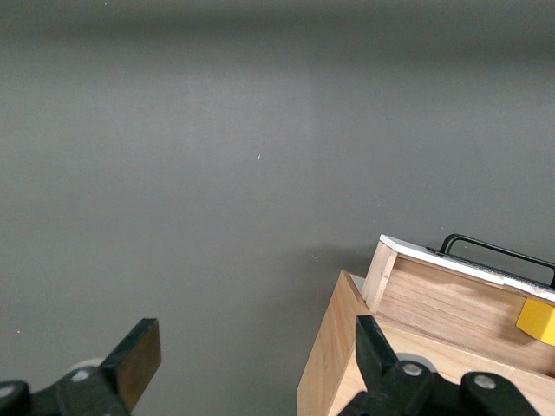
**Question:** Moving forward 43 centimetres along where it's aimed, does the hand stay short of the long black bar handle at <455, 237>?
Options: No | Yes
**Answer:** No

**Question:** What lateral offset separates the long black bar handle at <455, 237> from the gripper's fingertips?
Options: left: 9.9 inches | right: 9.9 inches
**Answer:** right: 9.9 inches

